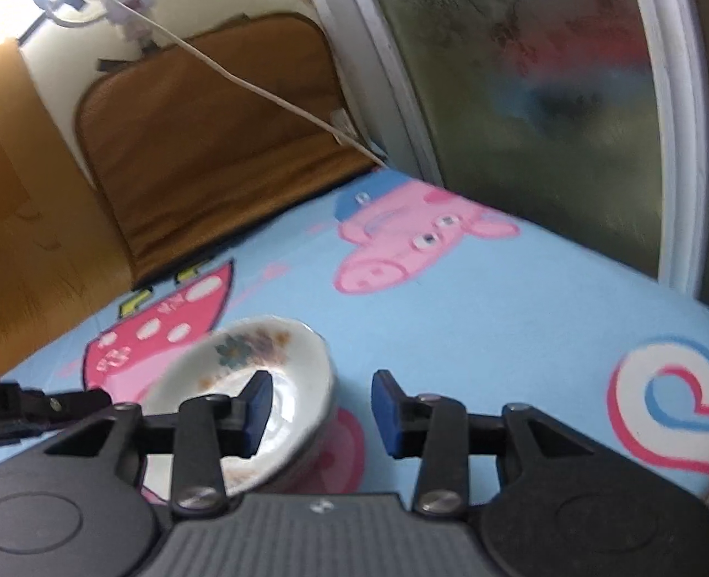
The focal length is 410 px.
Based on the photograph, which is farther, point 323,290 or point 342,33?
point 342,33

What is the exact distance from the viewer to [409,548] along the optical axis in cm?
4.7

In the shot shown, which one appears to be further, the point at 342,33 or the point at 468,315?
the point at 342,33

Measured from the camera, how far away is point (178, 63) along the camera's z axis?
0.455 m

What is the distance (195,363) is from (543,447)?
0.201 meters

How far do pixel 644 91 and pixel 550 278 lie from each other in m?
0.194

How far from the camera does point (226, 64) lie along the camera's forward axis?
19.02 inches

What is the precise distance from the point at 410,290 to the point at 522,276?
76 mm

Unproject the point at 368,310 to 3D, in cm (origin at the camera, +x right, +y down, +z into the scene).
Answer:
(1.0, 1.4, 27.2)

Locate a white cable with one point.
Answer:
(279, 100)

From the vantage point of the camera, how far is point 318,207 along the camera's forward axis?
0.459m

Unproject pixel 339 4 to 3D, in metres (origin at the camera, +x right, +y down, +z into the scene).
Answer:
(-0.012, -0.410, 0.492)

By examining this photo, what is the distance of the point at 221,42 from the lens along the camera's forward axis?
46.8cm

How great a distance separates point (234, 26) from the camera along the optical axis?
1.548ft

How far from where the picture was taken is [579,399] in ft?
0.552

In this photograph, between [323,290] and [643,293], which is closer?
[643,293]

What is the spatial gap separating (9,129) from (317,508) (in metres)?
0.635

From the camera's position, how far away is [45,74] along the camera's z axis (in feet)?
1.279
